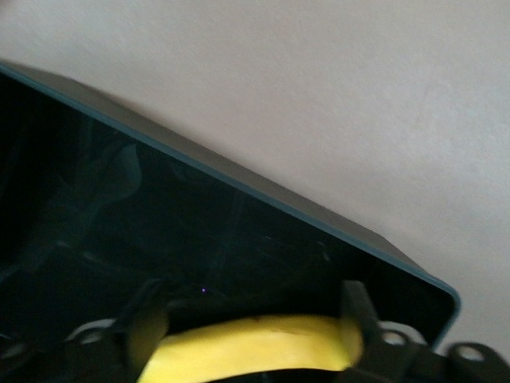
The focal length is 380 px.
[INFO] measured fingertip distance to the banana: 13.5 cm
